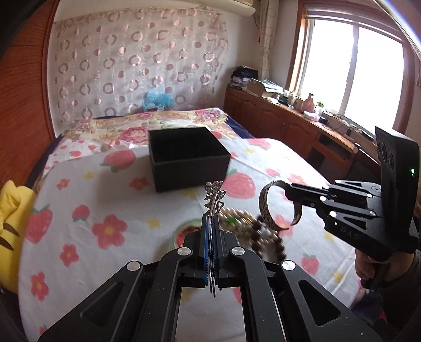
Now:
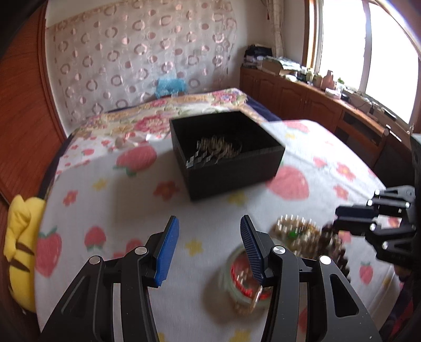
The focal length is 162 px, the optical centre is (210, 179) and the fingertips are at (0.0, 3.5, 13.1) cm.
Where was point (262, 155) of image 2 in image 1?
[211, 159]
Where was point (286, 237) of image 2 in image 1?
[227, 222]
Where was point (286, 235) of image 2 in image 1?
[226, 220]
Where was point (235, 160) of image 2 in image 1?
[188, 160]
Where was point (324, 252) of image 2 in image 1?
[257, 237]
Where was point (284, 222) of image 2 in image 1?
[225, 212]
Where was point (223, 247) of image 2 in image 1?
[175, 224]
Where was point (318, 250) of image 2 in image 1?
[252, 234]
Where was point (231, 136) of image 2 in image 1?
[196, 146]
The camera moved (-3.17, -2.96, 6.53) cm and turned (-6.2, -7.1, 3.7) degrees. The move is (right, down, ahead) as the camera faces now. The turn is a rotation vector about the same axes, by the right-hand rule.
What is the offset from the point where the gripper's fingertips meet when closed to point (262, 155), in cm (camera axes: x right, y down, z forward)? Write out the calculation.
In image 1: (211, 159)
Lens distortion: too large to triangulate
Depth ~ 17.8 cm
Right of the camera ~ 6.1 cm
Down from the camera ~ -2.7 cm
Offset = (right, down, depth) - fingertips = (6.1, -2.7, 17.8) - (0.0, 3.5, 13.1) = (6.1, -6.2, 4.7) cm
Would closing now pinch that exact spot? no
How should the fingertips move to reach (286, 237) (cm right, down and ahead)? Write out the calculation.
In image 1: (227, 222)
Lens distortion: too large to triangulate
Depth ~ 15.3 cm
Right of the camera ~ 8.3 cm
Down from the camera ~ 6.3 cm
Offset = (right, down, depth) - fingertips = (8.3, 6.3, 15.3) - (0.0, 3.5, 13.1) = (8.3, 2.8, 2.2) cm
Would closing now pinch that exact spot? no
